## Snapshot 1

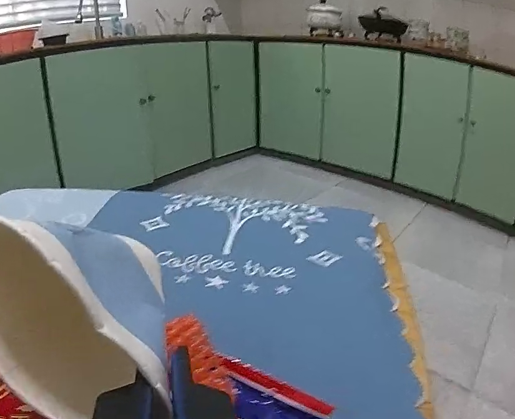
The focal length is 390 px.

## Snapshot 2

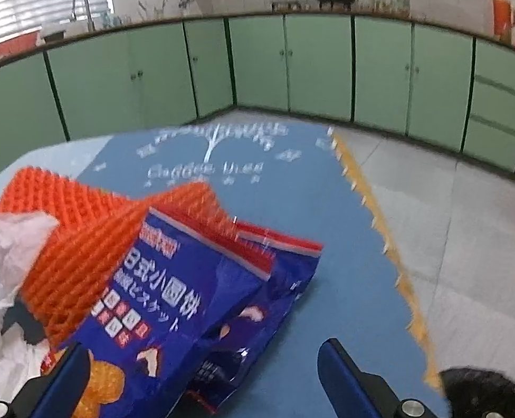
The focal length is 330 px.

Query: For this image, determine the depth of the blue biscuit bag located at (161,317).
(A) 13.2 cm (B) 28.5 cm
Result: A
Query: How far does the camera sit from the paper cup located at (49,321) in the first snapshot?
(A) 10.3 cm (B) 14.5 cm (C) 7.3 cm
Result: A
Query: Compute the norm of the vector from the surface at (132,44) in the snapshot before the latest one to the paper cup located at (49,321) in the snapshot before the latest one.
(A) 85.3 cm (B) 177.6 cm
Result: B
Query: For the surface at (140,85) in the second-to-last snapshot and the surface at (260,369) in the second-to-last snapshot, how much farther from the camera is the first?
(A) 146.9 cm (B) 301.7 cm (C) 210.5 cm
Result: A
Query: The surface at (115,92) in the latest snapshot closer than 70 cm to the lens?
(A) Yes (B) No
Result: B
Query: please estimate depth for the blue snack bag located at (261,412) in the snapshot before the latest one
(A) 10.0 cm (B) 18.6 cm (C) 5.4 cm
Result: B
